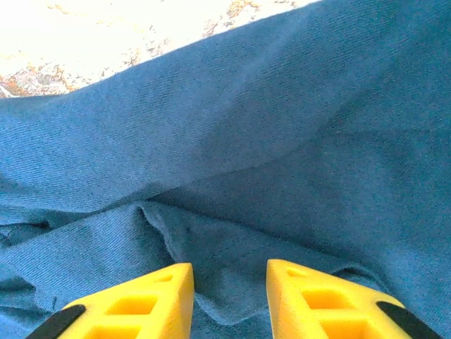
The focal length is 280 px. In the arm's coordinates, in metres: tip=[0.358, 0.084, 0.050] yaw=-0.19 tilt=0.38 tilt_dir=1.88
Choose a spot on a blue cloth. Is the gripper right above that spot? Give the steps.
Blue cloth: at (287, 137)
Where the gripper would land: (233, 264)
Gap right in the image ≈ 0.019 m
Gap up in the image ≈ 0.045 m
Image right, in the arm's axes = (cos(yaw), sin(yaw)) = (cos(-0.19), sin(-0.19)) = (0.982, -0.189)
Image up, in the arm's axes = (-sin(yaw), cos(yaw)) = (0.189, 0.982)
Move = gap right · image right + gap up · image up = 0.019 · (0.982, -0.189) + 0.045 · (0.189, 0.982) = (0.027, 0.041) m
Target = tip + move = (0.358, 0.084) + (0.027, 0.041) = (0.385, 0.125) m
Length of the move = √(0.027² + 0.041²) = 0.049 m
Lined up (within 0.02 m)? 0.049 ≥ 0.02, so no
